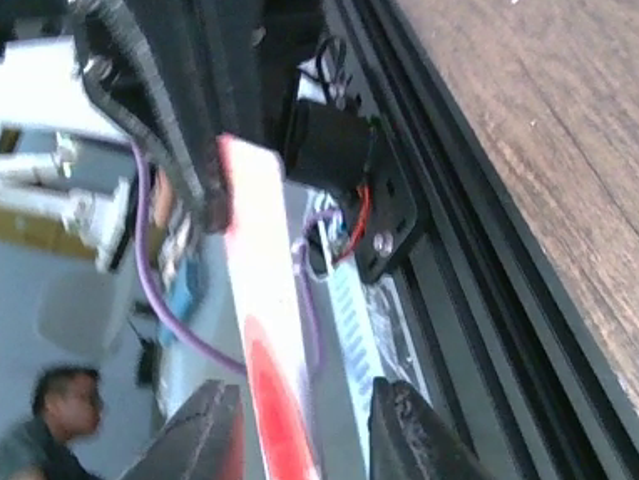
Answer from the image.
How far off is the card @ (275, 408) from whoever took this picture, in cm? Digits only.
12.1
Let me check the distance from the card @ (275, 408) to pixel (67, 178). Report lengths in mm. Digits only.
1409
